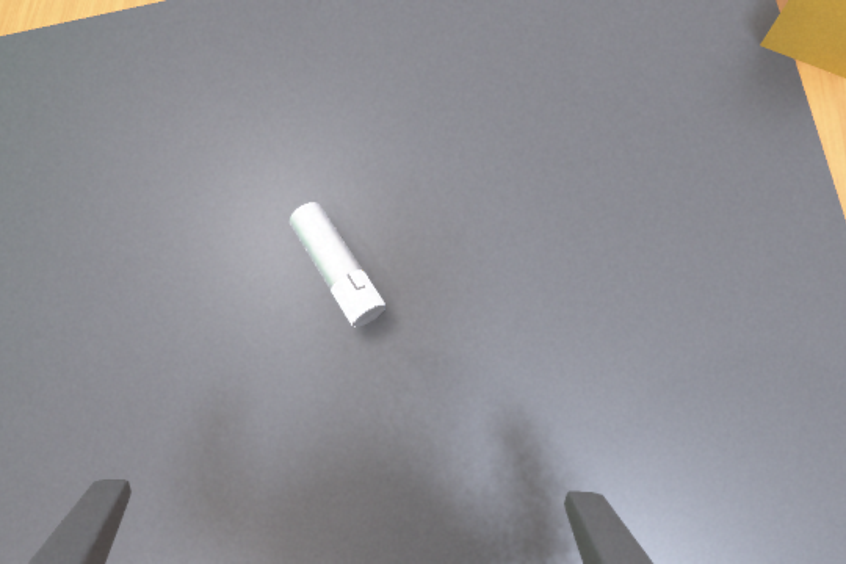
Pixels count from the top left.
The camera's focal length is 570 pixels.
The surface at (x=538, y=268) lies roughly 12 centimetres from the fingertips.
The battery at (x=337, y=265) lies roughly 10 centimetres from the fingertips.
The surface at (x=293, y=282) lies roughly 12 centimetres from the fingertips.
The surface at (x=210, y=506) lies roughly 11 centimetres from the fingertips.
